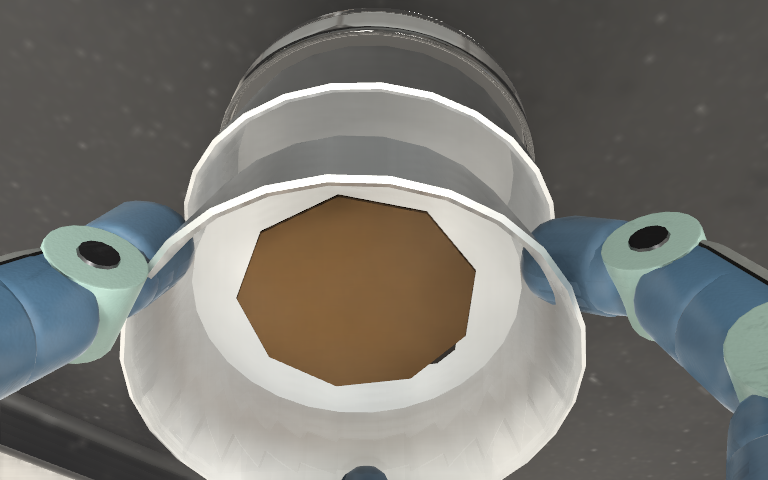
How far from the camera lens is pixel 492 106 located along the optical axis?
0.137 meters

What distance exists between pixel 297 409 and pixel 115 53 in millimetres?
106

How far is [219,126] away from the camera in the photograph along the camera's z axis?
17.5 cm

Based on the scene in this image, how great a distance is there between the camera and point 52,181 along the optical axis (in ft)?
0.629

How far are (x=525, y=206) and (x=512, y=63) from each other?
3.8cm

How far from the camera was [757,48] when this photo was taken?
0.502 ft

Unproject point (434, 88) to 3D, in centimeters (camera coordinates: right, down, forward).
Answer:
(1.0, -3.1, 12.2)

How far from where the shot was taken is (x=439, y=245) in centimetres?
13.2

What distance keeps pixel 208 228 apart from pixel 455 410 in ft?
0.247

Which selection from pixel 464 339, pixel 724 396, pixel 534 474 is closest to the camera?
pixel 724 396

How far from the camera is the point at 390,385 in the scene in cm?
15.5

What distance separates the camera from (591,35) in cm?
15.3

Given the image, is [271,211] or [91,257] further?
[271,211]

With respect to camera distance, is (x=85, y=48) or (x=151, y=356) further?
(x=85, y=48)

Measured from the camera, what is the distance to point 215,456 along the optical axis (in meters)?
0.136

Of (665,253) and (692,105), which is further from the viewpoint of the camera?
(692,105)

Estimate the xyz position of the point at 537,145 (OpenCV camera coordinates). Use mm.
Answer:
(45, -27, 175)

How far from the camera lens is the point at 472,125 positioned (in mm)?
153

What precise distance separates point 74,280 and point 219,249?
45mm

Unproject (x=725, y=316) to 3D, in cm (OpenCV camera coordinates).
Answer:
(4.5, 1.0, 7.9)

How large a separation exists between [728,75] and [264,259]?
129mm

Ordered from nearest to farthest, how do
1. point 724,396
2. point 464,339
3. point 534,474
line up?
point 724,396
point 464,339
point 534,474

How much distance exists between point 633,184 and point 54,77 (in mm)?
170
